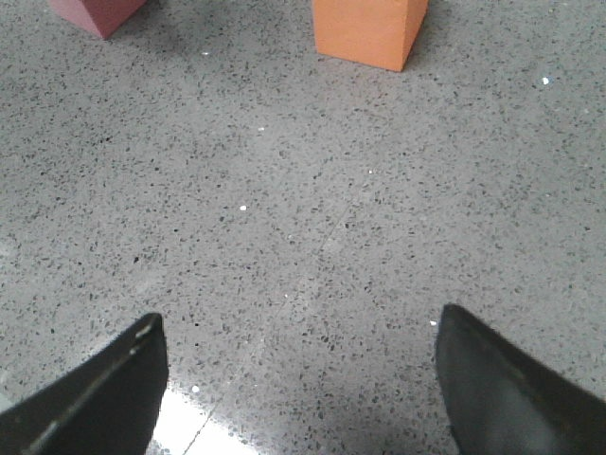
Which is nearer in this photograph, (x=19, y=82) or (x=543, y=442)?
(x=543, y=442)

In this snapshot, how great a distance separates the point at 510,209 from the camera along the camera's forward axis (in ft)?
0.886

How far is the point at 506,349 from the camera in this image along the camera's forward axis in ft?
0.300

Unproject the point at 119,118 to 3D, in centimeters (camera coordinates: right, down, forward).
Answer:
(-12.5, -6.8, 32.5)

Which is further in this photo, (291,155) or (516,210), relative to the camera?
(291,155)

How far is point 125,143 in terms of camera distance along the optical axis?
0.315 m

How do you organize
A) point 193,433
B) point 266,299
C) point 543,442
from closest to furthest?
1. point 543,442
2. point 193,433
3. point 266,299

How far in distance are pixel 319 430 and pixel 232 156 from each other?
17.0cm

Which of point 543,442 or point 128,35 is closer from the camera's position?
point 543,442

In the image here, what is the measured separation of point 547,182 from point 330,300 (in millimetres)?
145

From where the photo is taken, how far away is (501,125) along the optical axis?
295 mm

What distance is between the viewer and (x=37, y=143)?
1.053 feet

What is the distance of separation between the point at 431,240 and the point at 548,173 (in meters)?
0.083

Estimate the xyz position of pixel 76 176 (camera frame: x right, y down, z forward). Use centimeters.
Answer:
(-14.6, -2.6, 30.6)

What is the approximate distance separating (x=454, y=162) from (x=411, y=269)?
7.5 centimetres

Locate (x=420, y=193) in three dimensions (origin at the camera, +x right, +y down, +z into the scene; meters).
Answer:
(0.072, -0.014, 0.279)

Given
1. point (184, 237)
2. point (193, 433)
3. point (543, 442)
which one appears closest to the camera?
point (543, 442)

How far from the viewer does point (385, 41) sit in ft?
0.994

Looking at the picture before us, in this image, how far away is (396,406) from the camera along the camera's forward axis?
230mm

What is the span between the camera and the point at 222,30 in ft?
1.158

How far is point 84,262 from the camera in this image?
279mm

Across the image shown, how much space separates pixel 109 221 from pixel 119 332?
7.1cm

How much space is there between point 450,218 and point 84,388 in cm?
22.9
